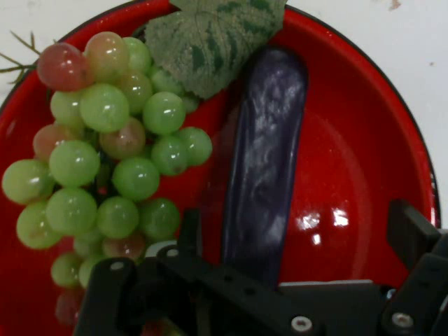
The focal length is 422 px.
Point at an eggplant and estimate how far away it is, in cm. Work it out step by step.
Location: (266, 161)
Endpoints: (233, 161), (295, 169)
Size in the image = √((295 - 233)² + (169 - 161)²) = 63 px
True size ≈ 3.1 cm
Distance = focal length · true size / size in the image = 422 · 3.1 / 63 = 20.8 cm
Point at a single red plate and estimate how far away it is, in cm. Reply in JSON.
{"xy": [350, 139], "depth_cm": 23.8}
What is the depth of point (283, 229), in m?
0.203
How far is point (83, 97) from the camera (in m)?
0.176
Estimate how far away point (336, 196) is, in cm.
24.0
